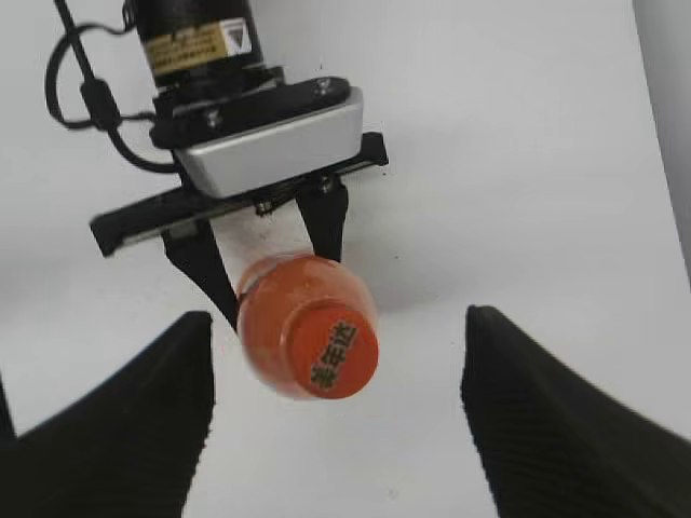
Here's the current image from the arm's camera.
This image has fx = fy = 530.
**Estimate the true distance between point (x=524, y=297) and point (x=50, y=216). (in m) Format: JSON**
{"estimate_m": 0.369}

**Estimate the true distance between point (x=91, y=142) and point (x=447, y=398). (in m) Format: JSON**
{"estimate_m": 0.331}

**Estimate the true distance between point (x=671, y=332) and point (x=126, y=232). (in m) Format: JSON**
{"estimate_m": 0.460}

